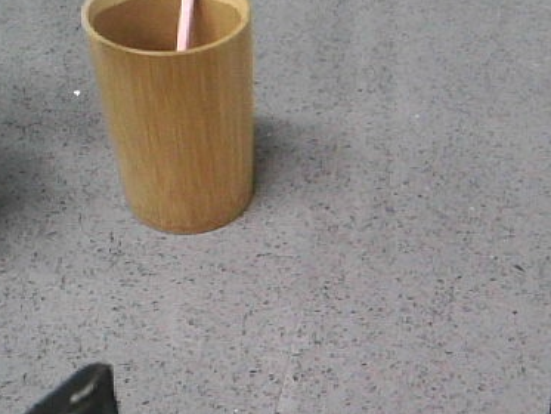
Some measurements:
Q: Identify the one closer to the camera: the spot at [542, 364] or the spot at [340, 161].
A: the spot at [542, 364]
Q: the depth at the spot at [337, 352] in centimeters?
A: 38.1 cm
Q: Is the spot at [539, 132] nearer the camera than the spot at [315, 246], or is it the reverse?
A: the spot at [315, 246]
